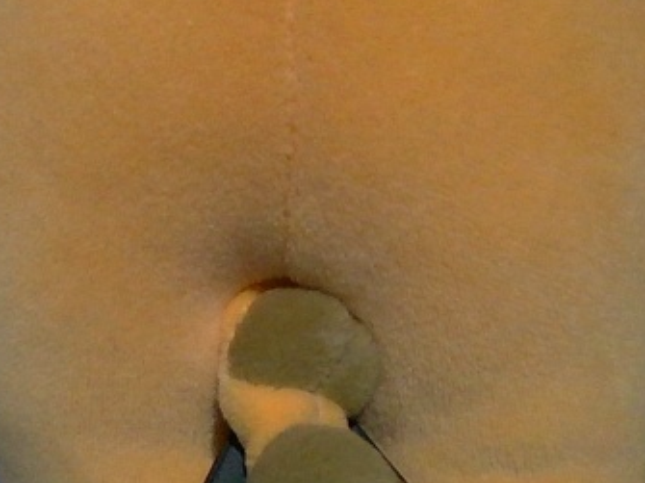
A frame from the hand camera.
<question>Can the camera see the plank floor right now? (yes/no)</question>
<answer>no</answer>
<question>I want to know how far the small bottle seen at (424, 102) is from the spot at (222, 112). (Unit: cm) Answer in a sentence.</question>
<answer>I'd need a view that shows the small bottle, and this one doesn't.</answer>
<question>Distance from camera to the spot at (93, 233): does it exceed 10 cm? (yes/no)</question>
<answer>no</answer>
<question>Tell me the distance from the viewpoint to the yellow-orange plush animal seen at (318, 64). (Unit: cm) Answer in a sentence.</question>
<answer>The scene depth at the yellow-orange plush animal seen at (318, 64) is 8 cm.</answer>
